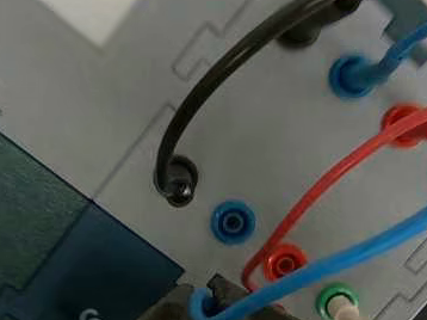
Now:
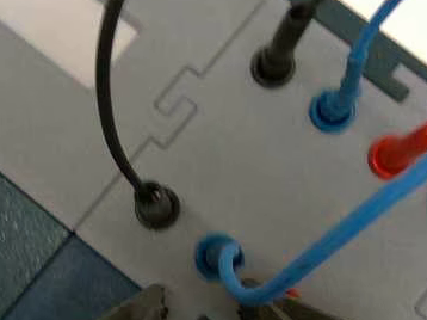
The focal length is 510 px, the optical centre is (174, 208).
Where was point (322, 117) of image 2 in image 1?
[343, 84]
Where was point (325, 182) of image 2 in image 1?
[338, 149]
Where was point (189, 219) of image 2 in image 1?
[206, 188]
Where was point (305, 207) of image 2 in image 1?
[318, 174]
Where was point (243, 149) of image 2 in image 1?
[262, 116]
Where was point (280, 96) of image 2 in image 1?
[302, 59]
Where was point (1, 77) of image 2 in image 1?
[1, 32]
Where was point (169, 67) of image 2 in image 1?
[187, 24]
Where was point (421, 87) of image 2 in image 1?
out of view
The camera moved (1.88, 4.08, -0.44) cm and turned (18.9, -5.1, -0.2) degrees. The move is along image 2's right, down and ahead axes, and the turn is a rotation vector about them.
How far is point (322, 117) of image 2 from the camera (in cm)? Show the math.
In image 1: (343, 84)
Lens distortion: small
Without the rotation = (343, 84) rotated by (-18.9, 5.1, 0.2) degrees = (391, 254)
Parallax in y = 254 - 117 = 137 px
Pixels from centre = 254 - 208 = 46 px
Depth = (focal length * move down - pixels from centre * move ahead) / parallax = (510 * 4.08 - 46 * (-0.44)) / 137 = (2080.8 - (-20.24)) / 137 = 2101.04 / 137 = 15.3 cm
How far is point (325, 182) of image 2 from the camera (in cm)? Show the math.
In image 1: (338, 149)
Lens distortion: small
Without the rotation = (338, 149) rotated by (-18.9, 5.1, 0.2) degrees = (393, 321)
Parallax in y = 321 - 182 = 139 px
Pixels from centre = 321 - 208 = 113 px
Depth = (focal length * move down - pixels from centre * move ahead) / parallax = (510 * 4.08 - 113 * (-0.44)) / 139 = (2080.8 - (-49.72)) / 139 = 2130.52 / 139 = 15.3 cm
